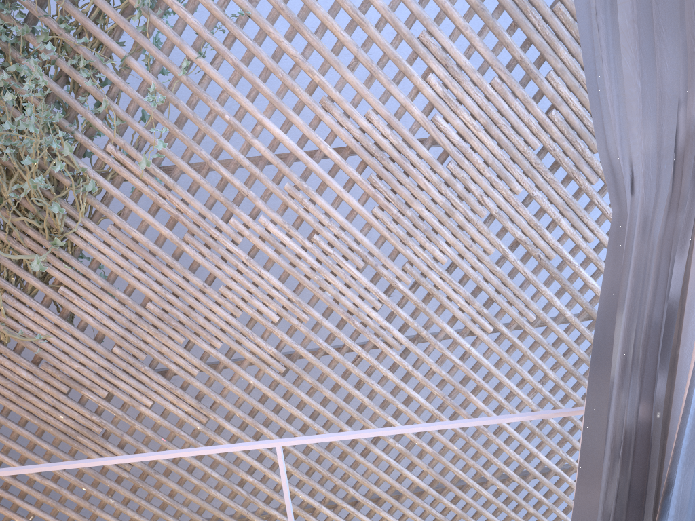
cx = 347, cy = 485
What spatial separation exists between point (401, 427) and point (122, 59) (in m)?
1.95

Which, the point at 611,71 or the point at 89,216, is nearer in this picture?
the point at 611,71

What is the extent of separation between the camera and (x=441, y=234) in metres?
2.32

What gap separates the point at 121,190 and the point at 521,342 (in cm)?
252

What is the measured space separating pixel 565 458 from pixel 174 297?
199 centimetres

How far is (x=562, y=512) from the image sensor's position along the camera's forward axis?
2.94 metres

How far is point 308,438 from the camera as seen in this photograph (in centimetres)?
91

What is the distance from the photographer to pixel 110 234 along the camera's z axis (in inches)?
87.6

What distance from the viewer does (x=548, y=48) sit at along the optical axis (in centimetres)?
211

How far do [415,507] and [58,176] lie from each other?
207 cm

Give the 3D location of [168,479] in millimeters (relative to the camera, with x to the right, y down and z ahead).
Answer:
(-837, -26, 2613)

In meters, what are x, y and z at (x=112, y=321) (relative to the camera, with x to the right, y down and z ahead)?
(-0.97, -0.68, 2.30)

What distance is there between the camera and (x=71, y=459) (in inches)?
98.9

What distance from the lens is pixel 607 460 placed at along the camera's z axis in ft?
2.78

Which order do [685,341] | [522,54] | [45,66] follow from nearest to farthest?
[685,341] → [45,66] → [522,54]

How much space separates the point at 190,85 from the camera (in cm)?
202

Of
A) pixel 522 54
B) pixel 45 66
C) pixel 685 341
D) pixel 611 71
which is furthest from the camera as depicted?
pixel 522 54

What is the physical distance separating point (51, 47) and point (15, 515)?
1838 millimetres

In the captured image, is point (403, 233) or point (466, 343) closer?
point (403, 233)

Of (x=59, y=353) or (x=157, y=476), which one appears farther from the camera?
(x=157, y=476)

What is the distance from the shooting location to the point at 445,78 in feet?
6.90

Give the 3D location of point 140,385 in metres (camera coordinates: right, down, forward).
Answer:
(-0.90, -0.43, 2.42)

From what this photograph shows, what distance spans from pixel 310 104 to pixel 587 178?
1.17m
